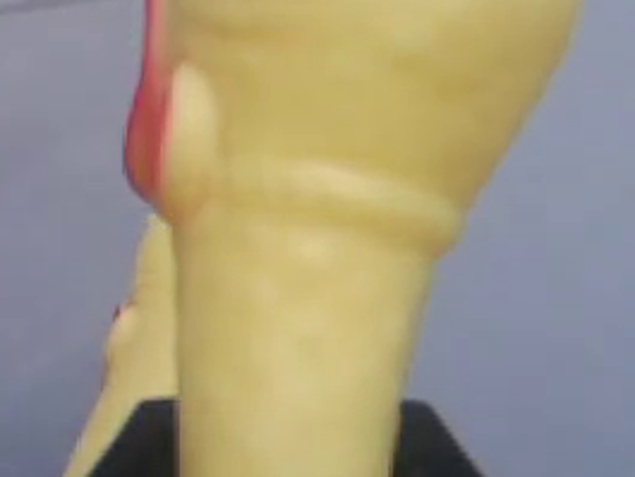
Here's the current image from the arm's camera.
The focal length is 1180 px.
**Compute the depth of the spot at pixel [221, 351] in camera coordinates. (Unit: m) Tell me briefly.**
Close to 0.101 m.

**How far back from the lens is the spot at pixel [537, 466]? (Unit: m) Answer in a sentence.**
That's 0.562 m.

**depth of the spot at pixel [478, 391]
(Unit: m) Tell me briefly.**
Roughly 0.514 m.

**how far apart the spot at pixel [581, 56] and the spot at pixel [221, 351]
(Unit: m) Answer in a sentence.**
My estimate is 0.346 m.

**Guess how far the spot at pixel [87, 370] is from the lens. (Unit: m) Tell me briefly.**
Roughly 0.424 m.

